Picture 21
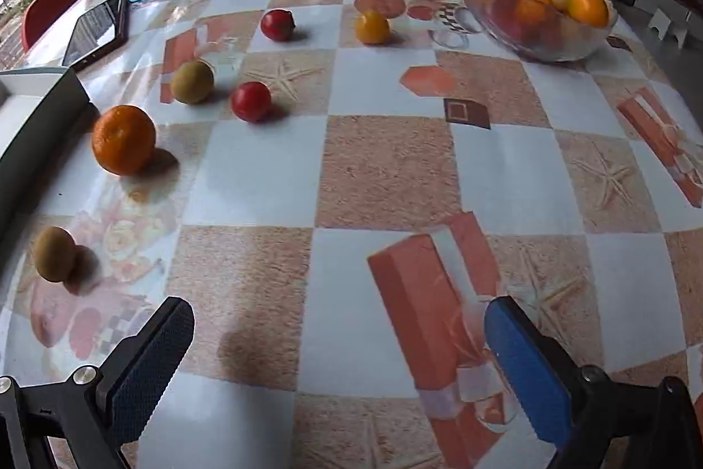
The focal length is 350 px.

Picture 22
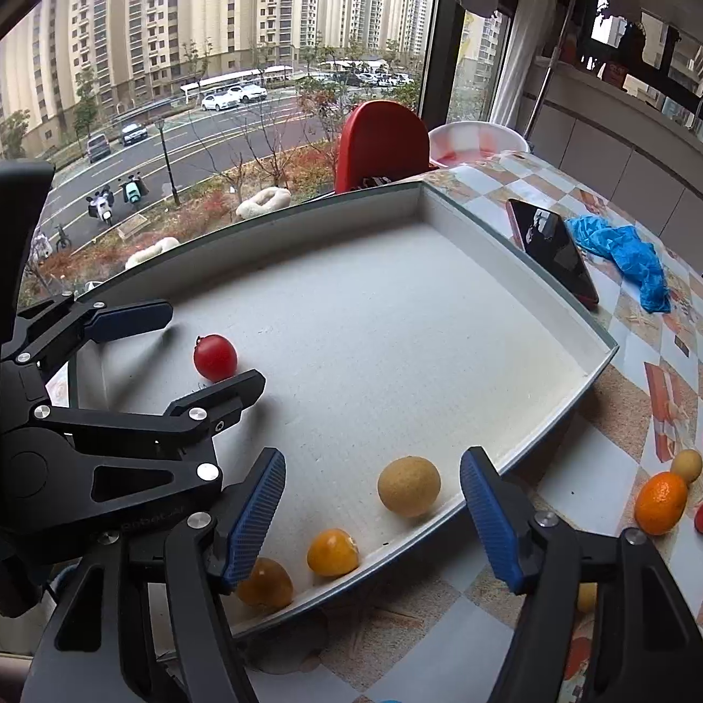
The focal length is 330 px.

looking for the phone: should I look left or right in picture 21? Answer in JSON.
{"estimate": "left"}
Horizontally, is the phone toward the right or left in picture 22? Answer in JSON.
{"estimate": "right"}
